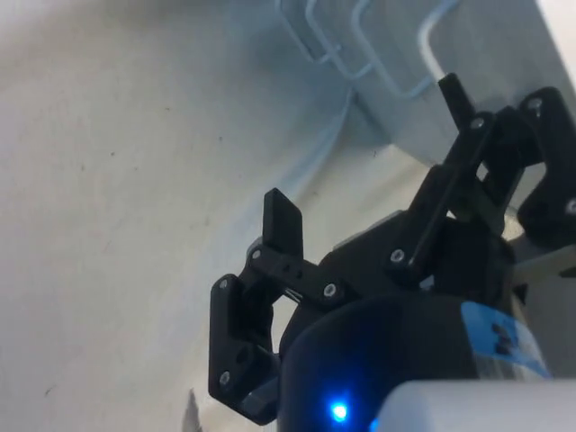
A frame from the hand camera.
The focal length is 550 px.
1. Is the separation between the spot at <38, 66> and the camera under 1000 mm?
yes
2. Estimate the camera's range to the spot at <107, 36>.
Maybe 46.4 cm.
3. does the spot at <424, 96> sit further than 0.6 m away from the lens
no
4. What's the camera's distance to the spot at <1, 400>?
The depth is 57.4 cm.
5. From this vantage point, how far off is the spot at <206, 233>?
Maybe 56.6 cm.
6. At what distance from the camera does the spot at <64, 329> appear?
Somewhere near 56.2 cm.
